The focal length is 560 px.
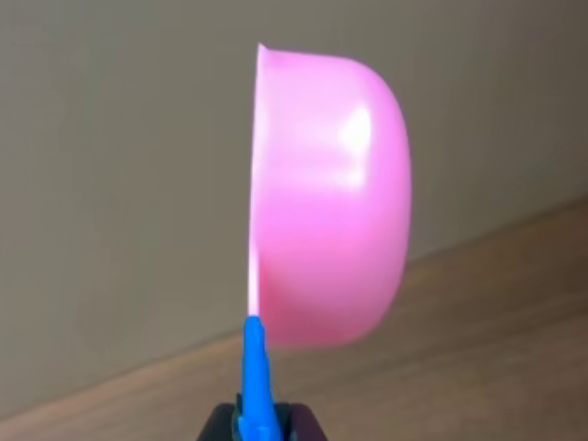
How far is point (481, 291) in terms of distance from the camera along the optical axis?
561 millimetres

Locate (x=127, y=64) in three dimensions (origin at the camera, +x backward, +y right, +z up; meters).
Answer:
(-0.410, -0.124, 0.115)

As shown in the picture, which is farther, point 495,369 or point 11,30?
point 495,369

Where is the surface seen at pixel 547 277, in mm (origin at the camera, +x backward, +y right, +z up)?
(-554, 244, -55)

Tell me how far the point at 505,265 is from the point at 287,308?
0.511 metres

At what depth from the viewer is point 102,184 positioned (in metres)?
0.458

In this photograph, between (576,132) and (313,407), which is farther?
(576,132)

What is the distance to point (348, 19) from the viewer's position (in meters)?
0.441

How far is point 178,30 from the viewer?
40.8cm

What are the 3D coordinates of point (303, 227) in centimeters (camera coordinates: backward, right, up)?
(-11.2, 0.2, -0.1)

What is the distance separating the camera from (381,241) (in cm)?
11.5

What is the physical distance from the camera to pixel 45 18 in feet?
1.238

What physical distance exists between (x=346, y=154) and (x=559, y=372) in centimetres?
44.3

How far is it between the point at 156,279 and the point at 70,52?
22.3 cm

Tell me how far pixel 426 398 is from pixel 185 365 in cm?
24.2

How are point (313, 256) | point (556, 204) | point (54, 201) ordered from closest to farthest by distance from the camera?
point (313, 256) → point (54, 201) → point (556, 204)

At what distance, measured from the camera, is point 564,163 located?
1.941 ft

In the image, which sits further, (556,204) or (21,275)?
(556,204)

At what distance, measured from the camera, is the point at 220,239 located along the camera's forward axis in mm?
522

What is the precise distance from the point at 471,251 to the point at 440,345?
0.125 metres

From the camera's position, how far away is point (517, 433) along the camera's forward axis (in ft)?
1.459

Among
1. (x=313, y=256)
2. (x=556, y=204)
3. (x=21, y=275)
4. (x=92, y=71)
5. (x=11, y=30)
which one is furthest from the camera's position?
(x=556, y=204)

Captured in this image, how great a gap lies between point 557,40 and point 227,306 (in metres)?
0.395
